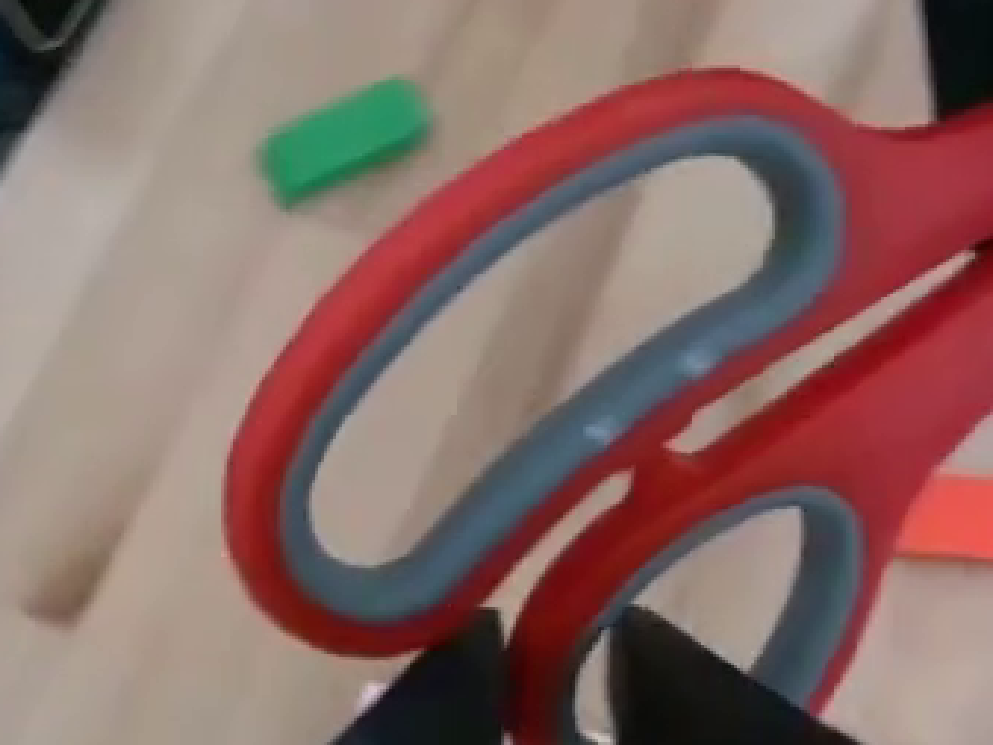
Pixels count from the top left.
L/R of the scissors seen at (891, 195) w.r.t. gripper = right
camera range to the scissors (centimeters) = 8.9
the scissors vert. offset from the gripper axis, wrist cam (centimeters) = up 4.9
